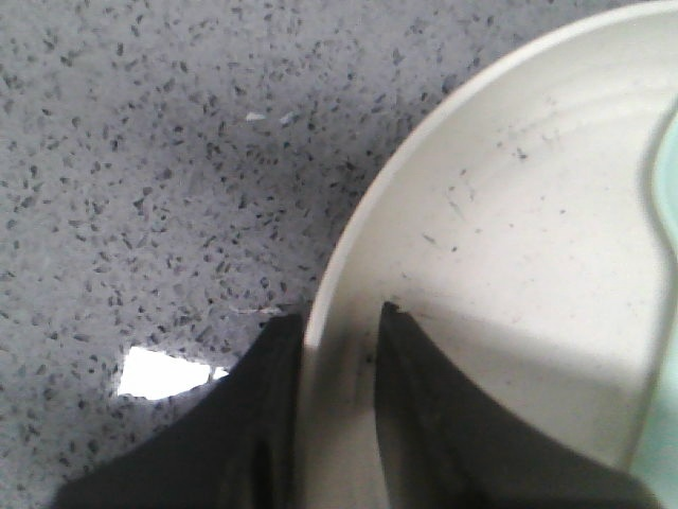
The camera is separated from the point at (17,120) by 135 millimeters.
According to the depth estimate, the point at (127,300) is 130 millimeters from the camera.
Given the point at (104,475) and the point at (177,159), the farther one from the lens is the point at (177,159).
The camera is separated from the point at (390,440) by 106 millimeters.
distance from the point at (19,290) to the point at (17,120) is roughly 43 millimeters
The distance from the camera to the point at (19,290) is 130 millimeters.
